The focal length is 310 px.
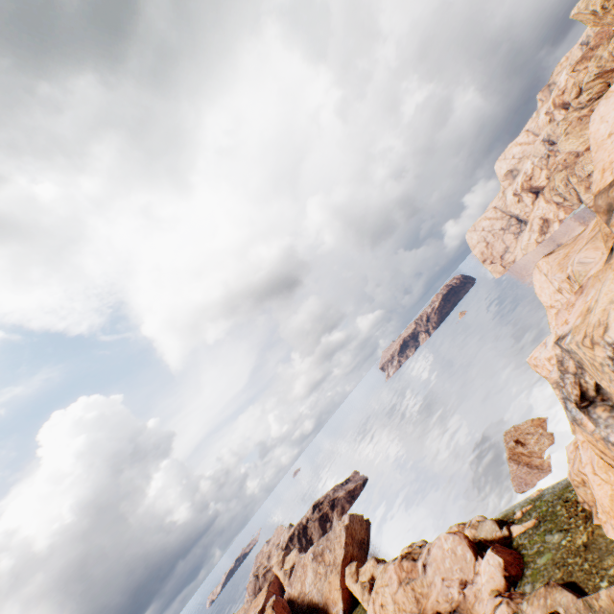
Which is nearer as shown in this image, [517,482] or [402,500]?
[517,482]

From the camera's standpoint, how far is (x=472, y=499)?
176ft

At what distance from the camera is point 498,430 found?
203ft

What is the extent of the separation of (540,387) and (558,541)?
36.2m

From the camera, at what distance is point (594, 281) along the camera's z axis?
53.0ft

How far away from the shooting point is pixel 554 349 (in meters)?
18.4

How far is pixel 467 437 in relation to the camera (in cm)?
7031

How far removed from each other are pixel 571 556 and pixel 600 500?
6.28m

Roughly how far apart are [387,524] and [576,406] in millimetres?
73027

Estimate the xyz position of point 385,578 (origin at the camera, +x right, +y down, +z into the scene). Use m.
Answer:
(10.39, 36.16, 40.81)

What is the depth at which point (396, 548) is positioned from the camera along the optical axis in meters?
63.0

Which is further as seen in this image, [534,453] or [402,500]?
[402,500]

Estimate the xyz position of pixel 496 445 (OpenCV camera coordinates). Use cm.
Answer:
(3630, 2656, 5881)

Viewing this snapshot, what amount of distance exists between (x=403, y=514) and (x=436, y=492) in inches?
437

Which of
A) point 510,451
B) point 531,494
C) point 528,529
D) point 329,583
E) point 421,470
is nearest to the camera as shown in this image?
point 528,529

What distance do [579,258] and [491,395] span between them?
5496cm

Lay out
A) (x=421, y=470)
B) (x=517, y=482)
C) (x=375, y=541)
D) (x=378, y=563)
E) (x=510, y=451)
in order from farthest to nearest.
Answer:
(x=421, y=470) > (x=375, y=541) > (x=378, y=563) > (x=510, y=451) > (x=517, y=482)

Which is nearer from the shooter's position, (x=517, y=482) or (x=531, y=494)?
(x=531, y=494)

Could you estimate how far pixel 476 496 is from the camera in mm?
53250

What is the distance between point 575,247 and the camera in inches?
1417

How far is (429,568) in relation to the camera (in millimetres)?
37812

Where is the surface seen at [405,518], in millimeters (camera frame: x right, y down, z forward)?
(21961, 47244, 68562)

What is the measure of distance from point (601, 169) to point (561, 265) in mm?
10592
